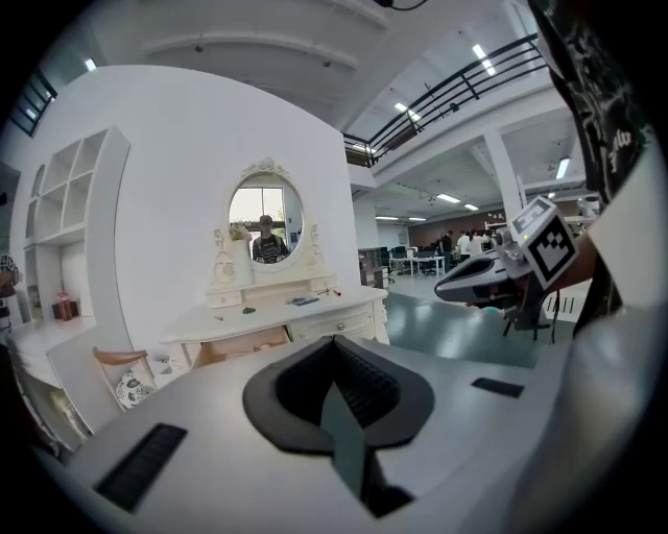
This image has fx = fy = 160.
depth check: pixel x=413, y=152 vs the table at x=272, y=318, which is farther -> Pixel x=413, y=152
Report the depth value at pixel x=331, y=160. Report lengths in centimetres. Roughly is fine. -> 104 cm
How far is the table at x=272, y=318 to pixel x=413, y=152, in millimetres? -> 3228 mm
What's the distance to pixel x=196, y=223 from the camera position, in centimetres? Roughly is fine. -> 68 cm
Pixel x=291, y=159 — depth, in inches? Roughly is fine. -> 35 in
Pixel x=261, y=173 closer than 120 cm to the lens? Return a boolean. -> True
